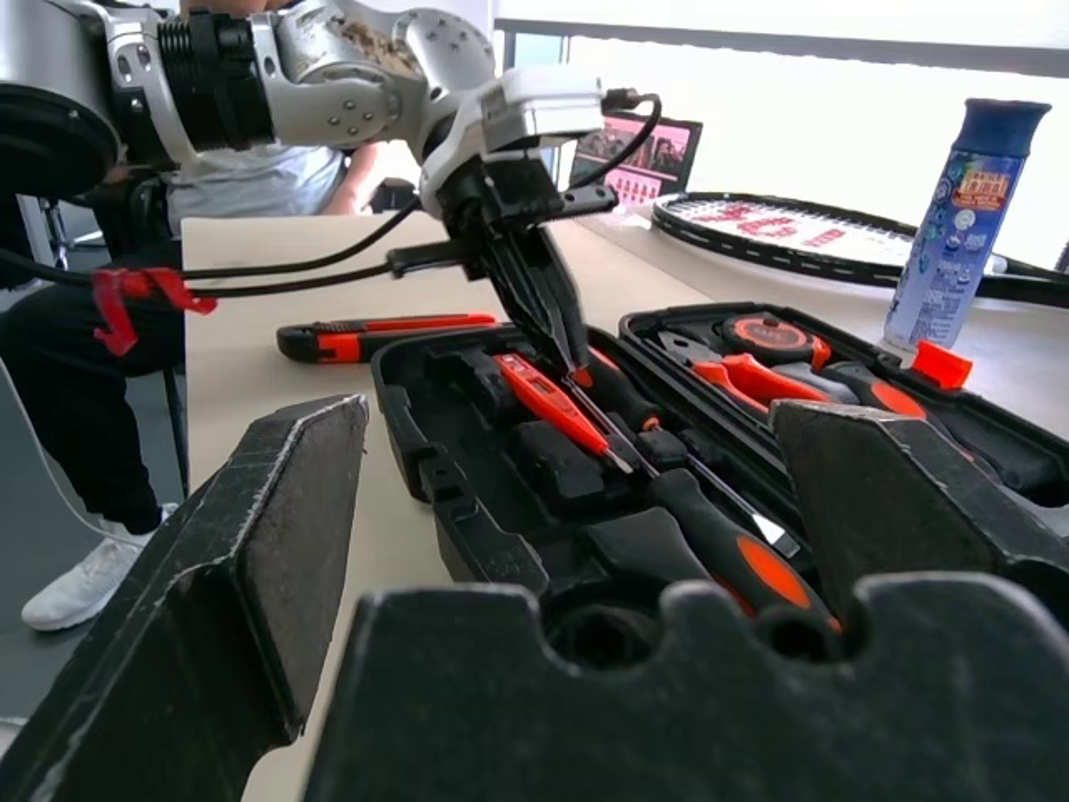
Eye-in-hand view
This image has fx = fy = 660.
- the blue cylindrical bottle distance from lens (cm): 40.2
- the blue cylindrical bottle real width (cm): 4.2
